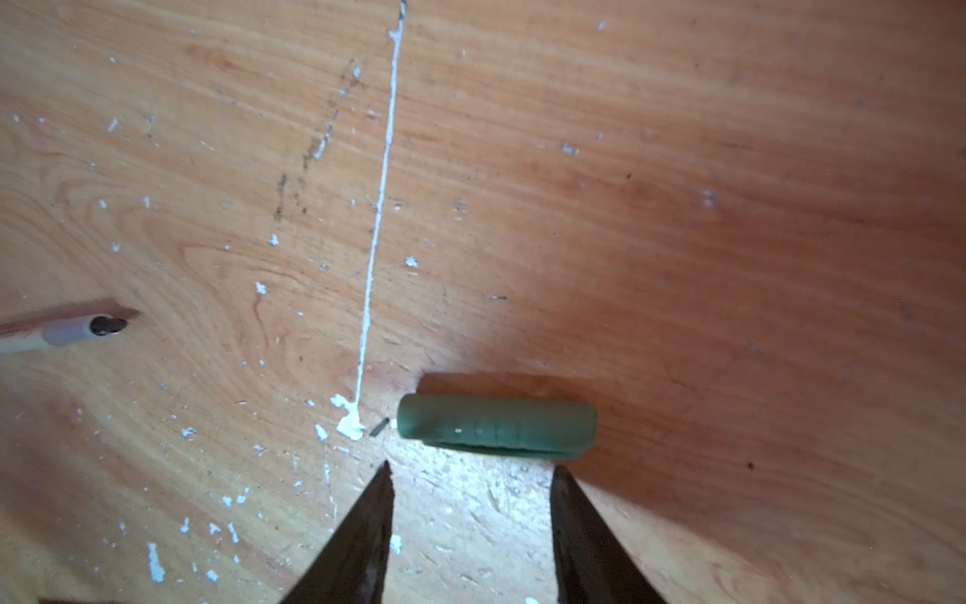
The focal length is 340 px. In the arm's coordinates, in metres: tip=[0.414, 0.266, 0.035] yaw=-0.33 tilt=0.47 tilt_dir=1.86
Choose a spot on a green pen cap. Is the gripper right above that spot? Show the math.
Green pen cap: pixel (497, 427)
Where the gripper would land: (488, 458)
Error right in the image ≈ 0.005 m
Error up in the image ≈ 0.016 m
Image right, in the arm's axes = (cos(yaw), sin(yaw)) = (cos(-0.33), sin(-0.33)) = (0.946, -0.324)
Image up, in the arm's axes = (-sin(yaw), cos(yaw)) = (0.324, 0.946)
Move = error right * image right + error up * image up = 0.005 * (0.946, -0.324) + 0.016 * (0.324, 0.946) = (0.010, 0.014) m
New position = tip + move = (0.414, 0.266) + (0.010, 0.014) = (0.424, 0.280) m
Distance to move = sqrt(0.010^2 + 0.014^2) = 0.017 m
Lined up (within 0.02 m)? 0.017 < 0.02, so yes
